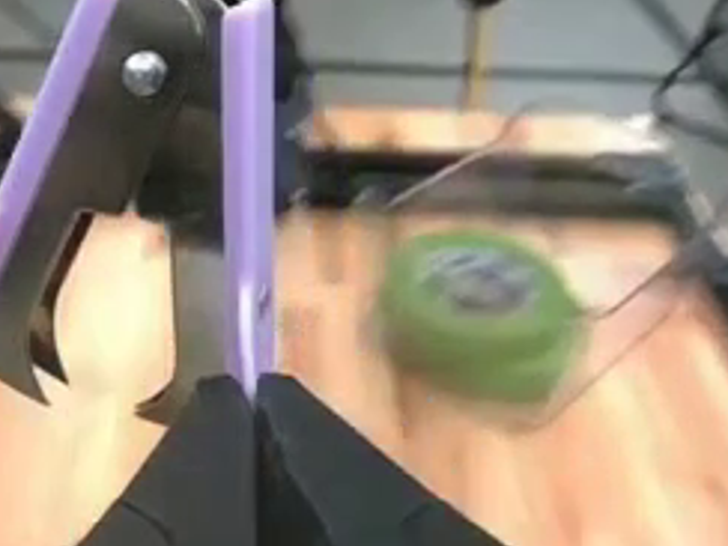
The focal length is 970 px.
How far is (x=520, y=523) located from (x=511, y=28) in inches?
119.27

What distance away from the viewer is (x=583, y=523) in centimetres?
60.4

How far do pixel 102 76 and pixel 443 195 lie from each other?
74.0 centimetres

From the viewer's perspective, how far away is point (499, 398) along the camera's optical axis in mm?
664

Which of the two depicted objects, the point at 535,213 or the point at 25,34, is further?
the point at 25,34

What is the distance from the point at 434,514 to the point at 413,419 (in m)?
0.585

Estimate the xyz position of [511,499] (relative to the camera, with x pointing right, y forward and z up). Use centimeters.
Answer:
(8.4, 61.1, -13.5)

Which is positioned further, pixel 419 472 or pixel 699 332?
pixel 699 332

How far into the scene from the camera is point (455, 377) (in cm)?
66.5

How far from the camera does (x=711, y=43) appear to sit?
9.444ft

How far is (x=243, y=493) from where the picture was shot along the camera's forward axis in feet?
0.247

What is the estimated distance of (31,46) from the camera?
2.946 meters

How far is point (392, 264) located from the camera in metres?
0.704

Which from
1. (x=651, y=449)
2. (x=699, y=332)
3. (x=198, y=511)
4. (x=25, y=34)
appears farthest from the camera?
(x=25, y=34)

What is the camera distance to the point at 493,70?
3.174 m

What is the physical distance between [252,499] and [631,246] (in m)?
0.796

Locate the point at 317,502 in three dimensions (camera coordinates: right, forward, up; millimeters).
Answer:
(-4, 76, -18)

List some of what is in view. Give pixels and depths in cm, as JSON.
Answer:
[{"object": "purple staple remover", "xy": [102, 159], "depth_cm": 12.8}]
